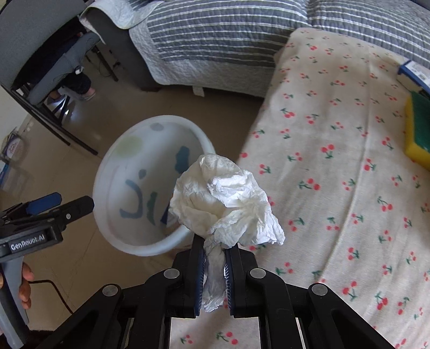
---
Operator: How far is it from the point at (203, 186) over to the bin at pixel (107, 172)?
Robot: 20 cm
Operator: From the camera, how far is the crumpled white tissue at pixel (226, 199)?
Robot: 10 cm
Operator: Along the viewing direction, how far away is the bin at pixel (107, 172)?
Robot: 24 cm
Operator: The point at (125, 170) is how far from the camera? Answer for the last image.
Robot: 26 cm
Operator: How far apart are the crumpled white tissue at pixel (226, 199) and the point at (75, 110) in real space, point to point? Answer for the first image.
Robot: 172 cm
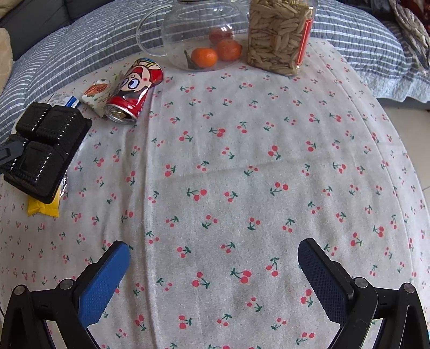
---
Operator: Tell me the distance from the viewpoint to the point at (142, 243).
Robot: 17 cm
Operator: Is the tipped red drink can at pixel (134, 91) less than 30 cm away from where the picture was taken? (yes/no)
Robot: yes
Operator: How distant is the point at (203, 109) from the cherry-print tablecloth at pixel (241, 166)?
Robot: 9 cm
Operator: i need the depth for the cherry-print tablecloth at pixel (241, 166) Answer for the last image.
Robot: 19 cm
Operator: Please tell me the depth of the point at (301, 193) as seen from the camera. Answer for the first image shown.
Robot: 17 cm
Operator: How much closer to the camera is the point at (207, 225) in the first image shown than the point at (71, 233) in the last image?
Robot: 7 cm
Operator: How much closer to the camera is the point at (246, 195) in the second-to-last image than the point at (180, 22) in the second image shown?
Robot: 9 cm
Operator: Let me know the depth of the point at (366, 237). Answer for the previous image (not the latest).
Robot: 12 cm
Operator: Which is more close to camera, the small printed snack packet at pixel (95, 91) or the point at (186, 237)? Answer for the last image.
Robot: the point at (186, 237)
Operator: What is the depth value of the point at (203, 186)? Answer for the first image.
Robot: 11 cm
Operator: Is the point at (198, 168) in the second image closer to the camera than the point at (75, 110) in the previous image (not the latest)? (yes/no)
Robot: yes
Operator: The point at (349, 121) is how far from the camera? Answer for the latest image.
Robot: 20 cm
